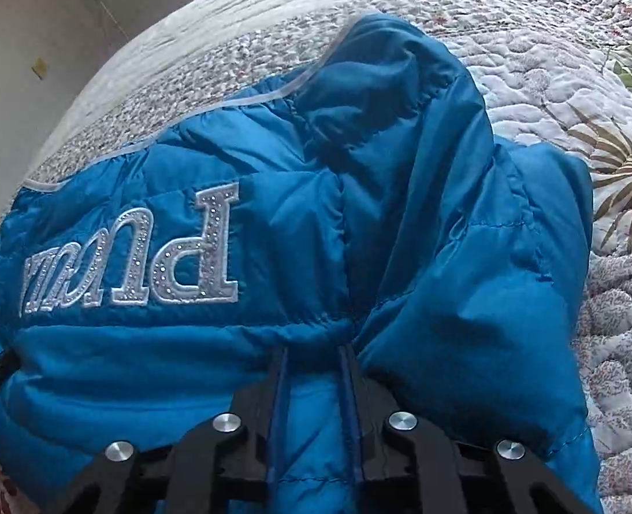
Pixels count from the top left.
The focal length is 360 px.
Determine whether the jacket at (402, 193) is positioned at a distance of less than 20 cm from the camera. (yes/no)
Yes.
